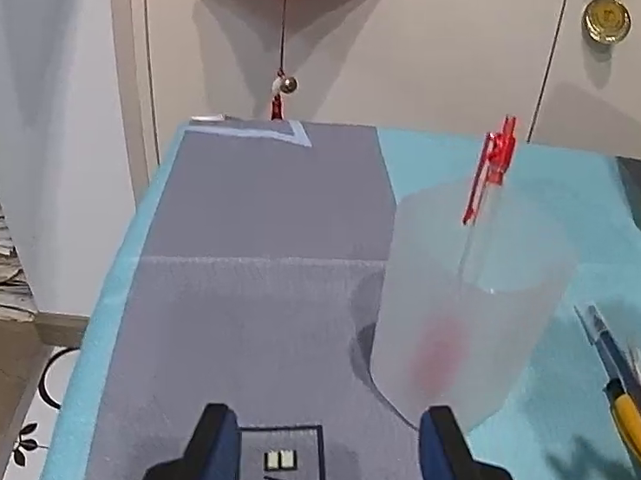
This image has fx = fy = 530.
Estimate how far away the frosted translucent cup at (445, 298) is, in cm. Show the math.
Actual span ≈ 6.9 cm
Edge pixels: (383, 287), (549, 317)
Apparent span = sqrt((549 - 383)^2 + (317 - 287)^2) = 169 px
Distance = focal length * actual span / apparent span = 530 * 6.9 / 169 = 21.6 cm
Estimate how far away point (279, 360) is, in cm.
26.6
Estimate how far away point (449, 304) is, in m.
0.19
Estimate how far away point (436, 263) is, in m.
0.18
